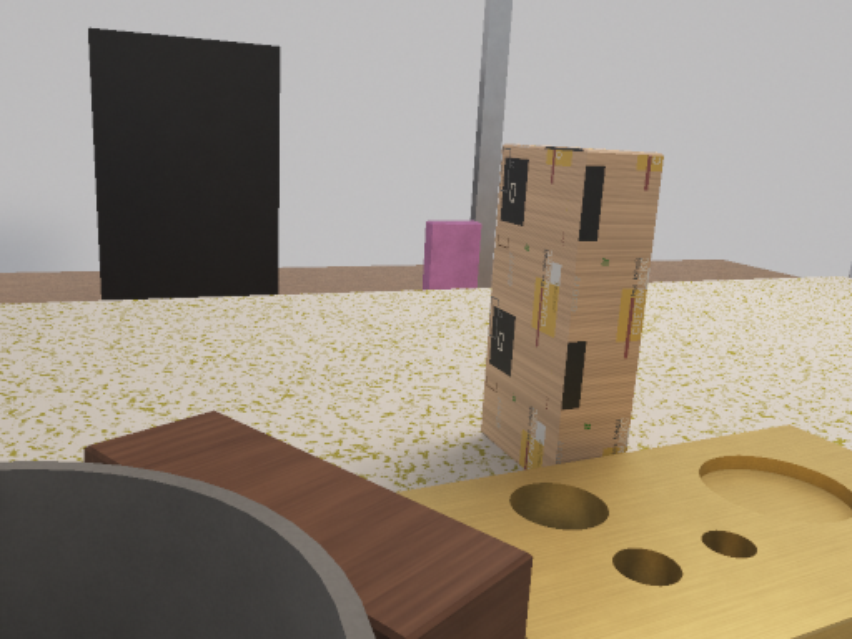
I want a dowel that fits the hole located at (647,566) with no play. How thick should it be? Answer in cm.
1.6 cm
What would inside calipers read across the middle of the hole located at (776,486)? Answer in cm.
4.3 cm
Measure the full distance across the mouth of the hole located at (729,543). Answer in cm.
1.3 cm
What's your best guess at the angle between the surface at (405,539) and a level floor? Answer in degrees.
0 deg
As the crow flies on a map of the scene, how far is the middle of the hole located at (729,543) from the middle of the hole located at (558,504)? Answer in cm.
4.2 cm
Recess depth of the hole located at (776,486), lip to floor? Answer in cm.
0.5 cm
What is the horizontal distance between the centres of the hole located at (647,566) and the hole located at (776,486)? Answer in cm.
6.9 cm
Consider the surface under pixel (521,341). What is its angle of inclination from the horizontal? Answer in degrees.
90 deg
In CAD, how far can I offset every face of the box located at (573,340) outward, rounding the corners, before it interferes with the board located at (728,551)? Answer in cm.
0.4 cm
